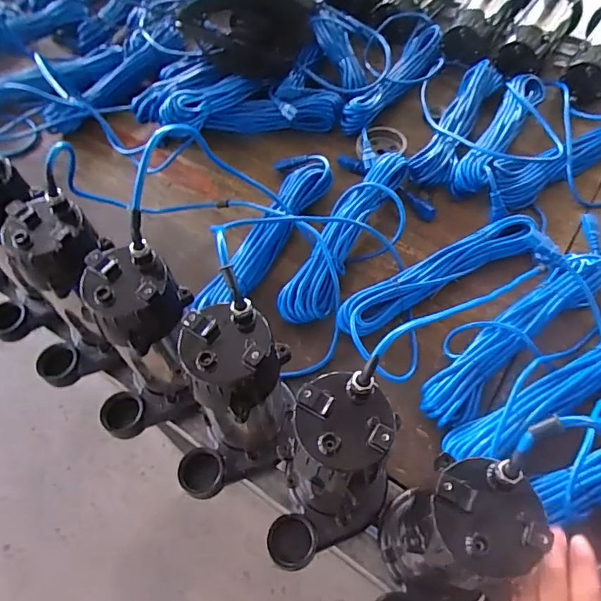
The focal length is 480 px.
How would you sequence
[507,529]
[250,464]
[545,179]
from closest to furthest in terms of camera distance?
[507,529]
[250,464]
[545,179]

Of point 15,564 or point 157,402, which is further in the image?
point 15,564

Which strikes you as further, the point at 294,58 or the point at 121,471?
the point at 121,471

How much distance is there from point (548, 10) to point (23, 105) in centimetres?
118.5

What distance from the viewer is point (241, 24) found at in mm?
1010

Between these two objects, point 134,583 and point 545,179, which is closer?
point 545,179

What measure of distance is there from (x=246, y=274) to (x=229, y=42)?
18.43 inches

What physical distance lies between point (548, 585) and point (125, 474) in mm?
1260

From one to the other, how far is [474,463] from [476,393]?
0.264 meters

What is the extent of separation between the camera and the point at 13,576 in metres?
1.242

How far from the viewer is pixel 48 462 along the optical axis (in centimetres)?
138.4

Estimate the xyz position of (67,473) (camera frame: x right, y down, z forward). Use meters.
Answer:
(-0.662, 0.491, 1.365)

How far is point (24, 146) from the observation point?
0.984 meters

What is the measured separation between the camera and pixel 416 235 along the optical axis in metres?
0.796

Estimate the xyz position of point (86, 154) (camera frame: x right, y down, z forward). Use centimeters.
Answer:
(-43.1, -29.4, 96.7)

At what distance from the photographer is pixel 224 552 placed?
1280 mm

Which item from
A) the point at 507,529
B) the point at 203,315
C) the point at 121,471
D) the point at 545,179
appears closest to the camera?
the point at 507,529

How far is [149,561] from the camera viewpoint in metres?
1.285

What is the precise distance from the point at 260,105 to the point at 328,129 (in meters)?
0.142

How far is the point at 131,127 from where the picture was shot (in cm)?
98.1

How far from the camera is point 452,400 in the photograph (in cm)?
61.6

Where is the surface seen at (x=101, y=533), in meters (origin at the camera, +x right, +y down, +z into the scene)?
(-0.540, 0.633, 1.305)

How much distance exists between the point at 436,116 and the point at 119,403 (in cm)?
77.3
